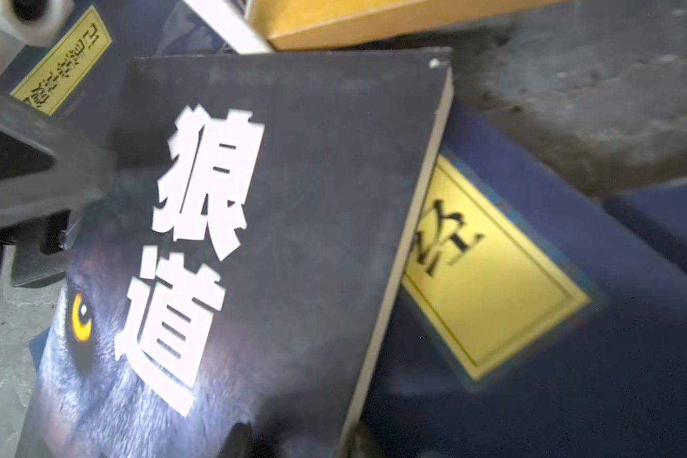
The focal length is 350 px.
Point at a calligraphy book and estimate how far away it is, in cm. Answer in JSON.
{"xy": [224, 305], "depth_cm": 11.1}
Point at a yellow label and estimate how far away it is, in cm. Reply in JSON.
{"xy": [494, 295], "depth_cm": 8.3}
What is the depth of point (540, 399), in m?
0.07
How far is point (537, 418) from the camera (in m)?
0.07
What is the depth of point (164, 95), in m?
0.14
